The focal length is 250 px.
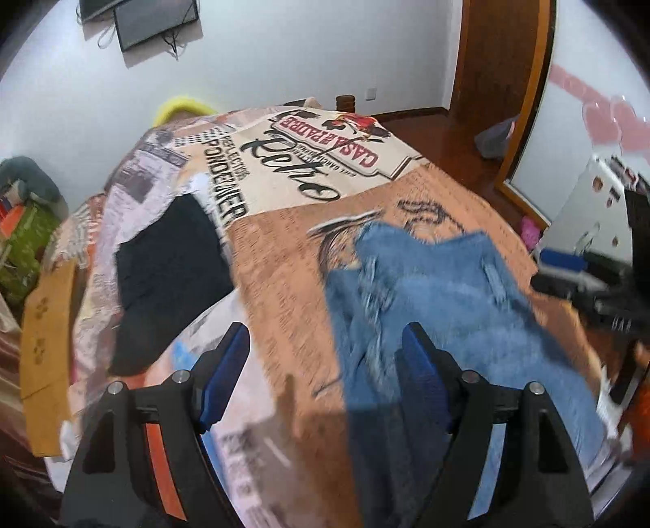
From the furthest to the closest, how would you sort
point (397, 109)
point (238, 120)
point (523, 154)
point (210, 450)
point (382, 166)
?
point (397, 109) → point (523, 154) → point (238, 120) → point (382, 166) → point (210, 450)

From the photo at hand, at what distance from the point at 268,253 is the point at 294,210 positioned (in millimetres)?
86

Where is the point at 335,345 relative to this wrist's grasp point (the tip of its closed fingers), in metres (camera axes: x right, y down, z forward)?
(0.009, 0.040, 0.090)

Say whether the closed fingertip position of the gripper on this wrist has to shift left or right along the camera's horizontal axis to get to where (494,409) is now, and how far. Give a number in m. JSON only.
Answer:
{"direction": "right", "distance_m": 0.050}

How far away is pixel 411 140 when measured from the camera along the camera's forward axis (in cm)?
152.4

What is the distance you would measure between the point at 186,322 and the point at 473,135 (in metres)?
2.240

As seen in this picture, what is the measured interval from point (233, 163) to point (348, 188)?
0.849 feet

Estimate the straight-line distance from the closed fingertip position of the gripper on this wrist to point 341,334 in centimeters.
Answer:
9.8

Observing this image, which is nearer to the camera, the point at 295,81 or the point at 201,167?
the point at 201,167

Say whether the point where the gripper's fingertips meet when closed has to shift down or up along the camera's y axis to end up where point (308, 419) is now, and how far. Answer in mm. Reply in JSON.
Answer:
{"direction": "down", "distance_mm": 91}

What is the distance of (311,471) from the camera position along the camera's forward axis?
0.456ft

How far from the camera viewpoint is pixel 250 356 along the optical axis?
0.700 feet

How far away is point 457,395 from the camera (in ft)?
0.210

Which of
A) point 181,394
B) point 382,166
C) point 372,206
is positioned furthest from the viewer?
point 382,166

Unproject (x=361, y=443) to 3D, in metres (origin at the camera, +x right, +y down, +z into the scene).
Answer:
(0.026, 0.138, 0.153)

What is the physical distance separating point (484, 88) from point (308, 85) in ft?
4.583

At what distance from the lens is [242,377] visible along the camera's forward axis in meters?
0.199

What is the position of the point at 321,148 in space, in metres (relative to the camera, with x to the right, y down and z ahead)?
(-0.009, -0.222, 0.452)

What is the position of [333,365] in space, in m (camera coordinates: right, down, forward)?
(0.006, 0.090, 0.207)

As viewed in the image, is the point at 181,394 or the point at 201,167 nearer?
the point at 181,394

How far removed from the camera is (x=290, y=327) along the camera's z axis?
23.4 centimetres

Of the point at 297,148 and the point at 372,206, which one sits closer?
the point at 372,206

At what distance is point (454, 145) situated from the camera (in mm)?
1504

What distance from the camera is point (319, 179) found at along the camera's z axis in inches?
15.64

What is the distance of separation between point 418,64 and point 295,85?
1.046m

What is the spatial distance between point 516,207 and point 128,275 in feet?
5.532

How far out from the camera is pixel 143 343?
0.836 ft
